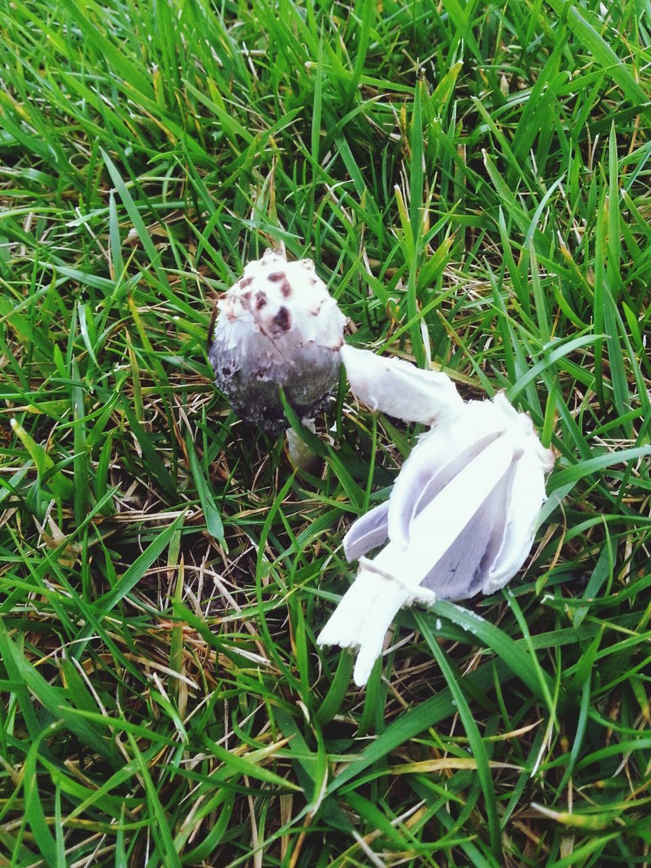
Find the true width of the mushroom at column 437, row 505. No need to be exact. 4 cm
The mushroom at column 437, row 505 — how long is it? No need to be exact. 8 cm
